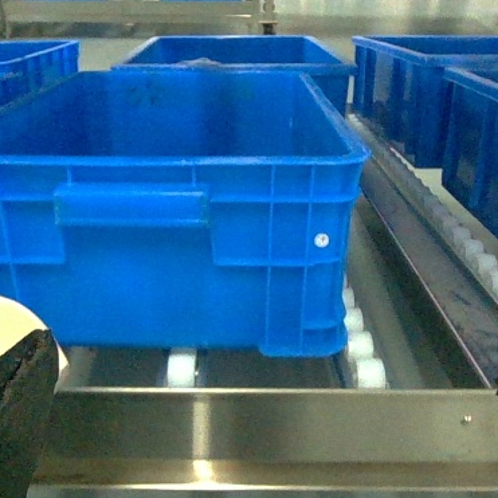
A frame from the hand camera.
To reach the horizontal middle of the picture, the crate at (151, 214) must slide right.
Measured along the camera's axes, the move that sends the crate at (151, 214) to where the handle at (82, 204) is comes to 4.5 cm left, 0.6 cm up and 0.1 cm back.
